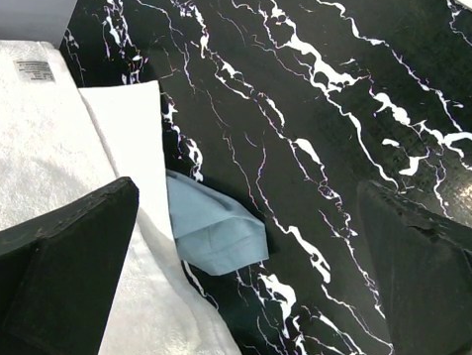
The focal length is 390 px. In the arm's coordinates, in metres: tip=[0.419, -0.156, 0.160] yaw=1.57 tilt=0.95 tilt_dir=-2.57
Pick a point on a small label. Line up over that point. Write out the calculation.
Small label: pixel (31, 70)
Where the gripper would land: (378, 149)
Gap right in the picture ≈ -0.315 m
Gap up in the picture ≈ 0.059 m
Picture right, in the arm's axes = (cos(yaw), sin(yaw)) = (cos(1.57), sin(1.57)) = (0.001, 1.000)
Picture up, in the arm's axes = (-sin(yaw), cos(yaw)) = (-1.000, 0.001)
Move = gap right · picture right + gap up · picture up = -0.315 · (0.001, 1.000) + 0.059 · (-1.000, 0.001) = (-0.059, -0.315) m
Goal = tip + move = (0.419, -0.156) + (-0.059, -0.315) = (0.360, -0.471) m
Distance to move = √((-0.059)² + (-0.315)²) = 0.320 m
Lined up to begin with (within 0.02 m)? 0.320 ≥ 0.02, so no
